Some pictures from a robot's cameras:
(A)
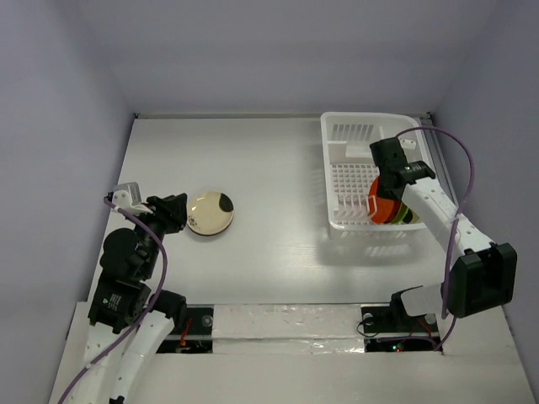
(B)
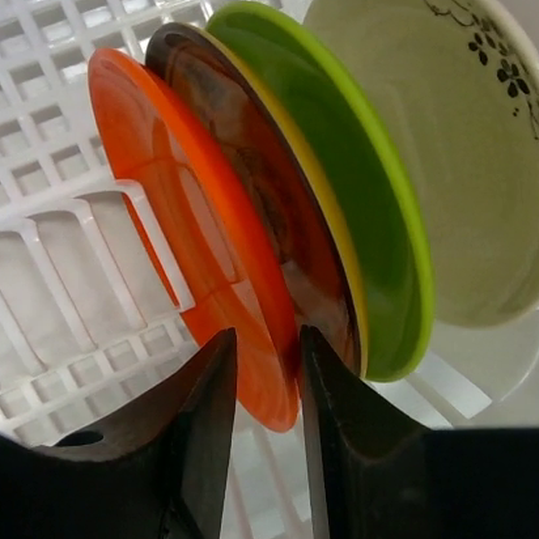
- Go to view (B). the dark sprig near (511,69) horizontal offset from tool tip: 3 inches to the right
